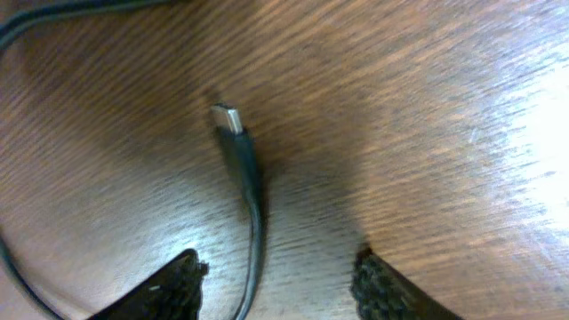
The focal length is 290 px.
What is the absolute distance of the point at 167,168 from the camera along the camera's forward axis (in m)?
0.102

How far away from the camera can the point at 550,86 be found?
63 mm

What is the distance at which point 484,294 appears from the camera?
0.088 m

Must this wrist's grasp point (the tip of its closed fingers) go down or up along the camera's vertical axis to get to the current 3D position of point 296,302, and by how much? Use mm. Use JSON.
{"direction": "down", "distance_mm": 21}

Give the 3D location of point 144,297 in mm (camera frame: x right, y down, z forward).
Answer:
(-30, 30, 62)

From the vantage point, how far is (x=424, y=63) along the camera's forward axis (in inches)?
2.67

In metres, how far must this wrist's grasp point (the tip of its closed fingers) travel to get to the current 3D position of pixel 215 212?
0.030

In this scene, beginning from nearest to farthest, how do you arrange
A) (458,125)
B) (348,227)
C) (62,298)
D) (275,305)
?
1. (458,125)
2. (348,227)
3. (275,305)
4. (62,298)

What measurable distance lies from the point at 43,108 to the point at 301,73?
0.100m

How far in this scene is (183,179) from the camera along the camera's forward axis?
10.2 centimetres

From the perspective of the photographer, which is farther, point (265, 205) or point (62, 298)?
point (62, 298)

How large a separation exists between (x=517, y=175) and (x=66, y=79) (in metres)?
0.140

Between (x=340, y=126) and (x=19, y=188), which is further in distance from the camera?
(x=19, y=188)

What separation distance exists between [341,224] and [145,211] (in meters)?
0.077

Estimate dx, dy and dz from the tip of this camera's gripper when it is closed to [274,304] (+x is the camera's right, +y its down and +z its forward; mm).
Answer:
(-3, 23, 20)

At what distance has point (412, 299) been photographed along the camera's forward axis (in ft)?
0.206

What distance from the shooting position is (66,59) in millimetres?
96

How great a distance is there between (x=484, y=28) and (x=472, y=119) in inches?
0.80

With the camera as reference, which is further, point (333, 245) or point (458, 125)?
point (333, 245)

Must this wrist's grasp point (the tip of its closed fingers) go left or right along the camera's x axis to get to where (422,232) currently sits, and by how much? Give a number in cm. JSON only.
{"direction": "right", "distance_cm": 4.2}

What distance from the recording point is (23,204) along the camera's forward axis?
0.446 feet

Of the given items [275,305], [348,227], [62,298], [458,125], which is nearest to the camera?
[458,125]

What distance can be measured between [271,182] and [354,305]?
0.181 feet

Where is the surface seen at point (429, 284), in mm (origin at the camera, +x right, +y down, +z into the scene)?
(47, 40, 91)

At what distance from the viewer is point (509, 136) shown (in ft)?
0.226

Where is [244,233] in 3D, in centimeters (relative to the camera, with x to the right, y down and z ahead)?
(-1.3, 2.7, 10.4)

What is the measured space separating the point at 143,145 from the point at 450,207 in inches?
3.92
